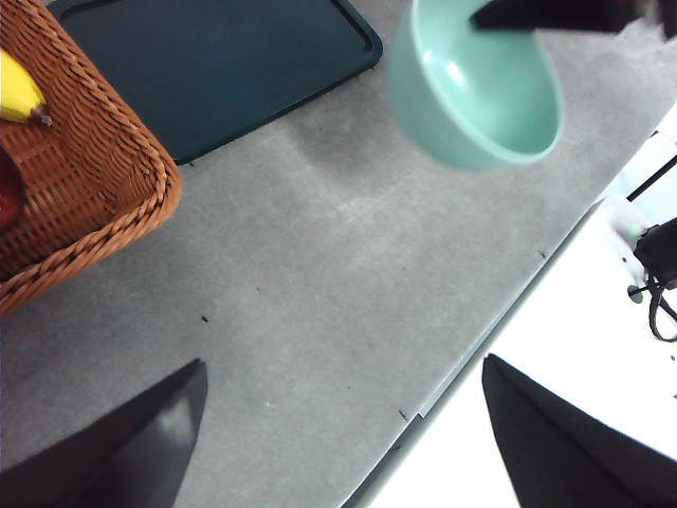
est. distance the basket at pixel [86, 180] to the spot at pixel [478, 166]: 263 millimetres.
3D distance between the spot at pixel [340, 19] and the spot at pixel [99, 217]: 310 millimetres.
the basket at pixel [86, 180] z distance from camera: 326 millimetres.
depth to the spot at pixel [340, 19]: 484 millimetres.
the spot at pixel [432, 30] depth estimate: 352 millimetres.
